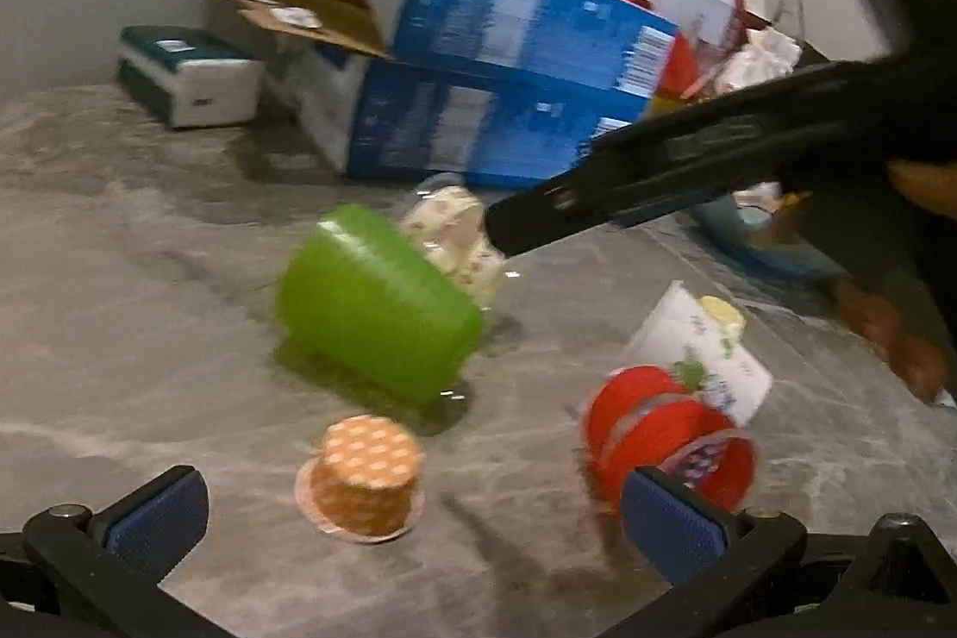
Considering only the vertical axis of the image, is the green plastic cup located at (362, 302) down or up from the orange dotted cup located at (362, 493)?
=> up
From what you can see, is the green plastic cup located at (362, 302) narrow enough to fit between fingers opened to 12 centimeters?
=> Yes
